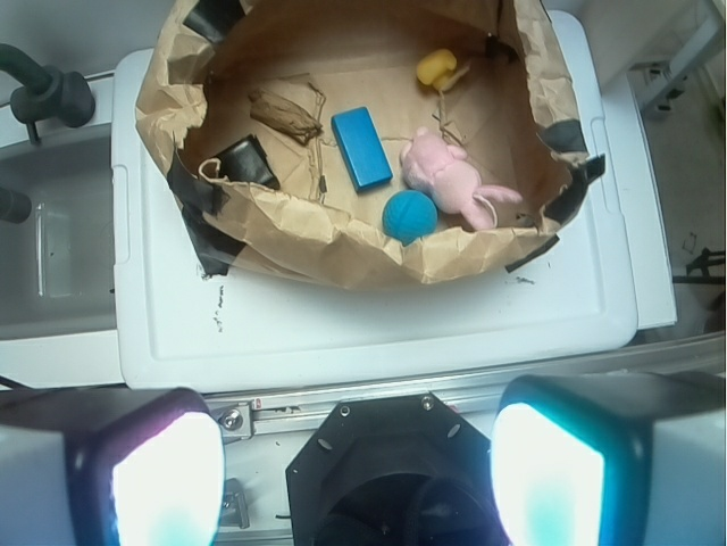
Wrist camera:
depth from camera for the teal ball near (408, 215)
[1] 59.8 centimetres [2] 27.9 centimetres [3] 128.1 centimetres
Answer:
2
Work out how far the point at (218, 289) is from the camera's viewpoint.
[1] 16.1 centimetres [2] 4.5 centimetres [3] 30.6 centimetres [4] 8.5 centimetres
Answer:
3
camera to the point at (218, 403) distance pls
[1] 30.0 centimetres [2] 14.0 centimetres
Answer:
1
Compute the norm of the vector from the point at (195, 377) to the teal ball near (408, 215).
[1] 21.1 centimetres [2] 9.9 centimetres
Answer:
1
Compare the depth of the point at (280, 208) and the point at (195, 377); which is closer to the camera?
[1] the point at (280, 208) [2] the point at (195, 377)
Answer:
1
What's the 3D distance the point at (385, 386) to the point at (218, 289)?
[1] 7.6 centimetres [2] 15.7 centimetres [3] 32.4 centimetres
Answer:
2
